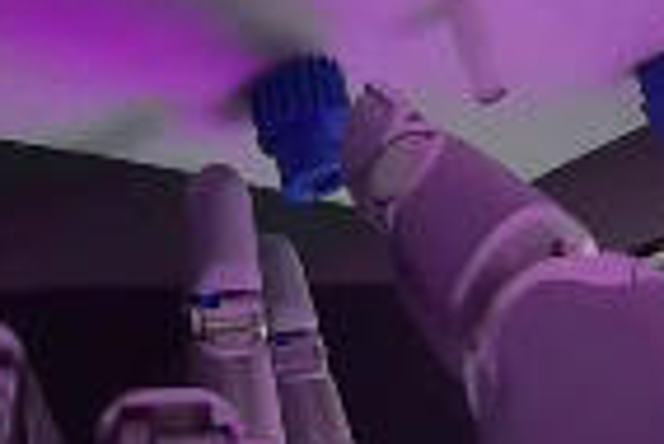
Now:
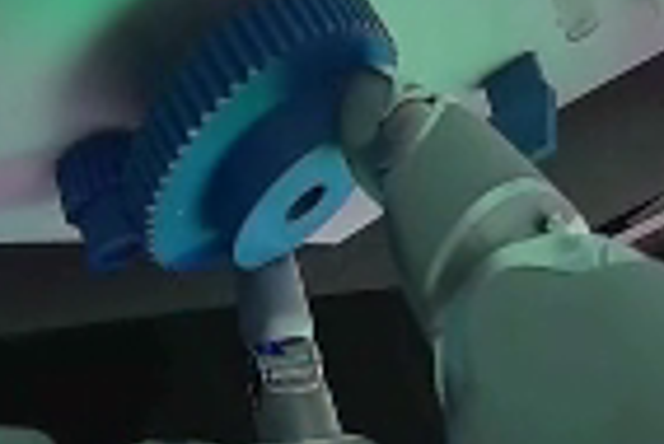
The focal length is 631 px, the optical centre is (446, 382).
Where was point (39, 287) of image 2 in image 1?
[164, 231]
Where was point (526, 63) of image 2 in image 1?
out of view
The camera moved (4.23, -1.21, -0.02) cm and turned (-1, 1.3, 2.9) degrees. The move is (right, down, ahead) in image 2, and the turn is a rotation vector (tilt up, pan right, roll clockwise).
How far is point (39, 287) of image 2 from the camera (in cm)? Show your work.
Match in image 1: (164, 231)
Lens distortion: too large to triangulate
Depth ≈ 19.5 cm
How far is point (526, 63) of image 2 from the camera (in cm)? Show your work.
Match in image 1: out of view, so can't triangulate
Depth ≈ 18.2 cm
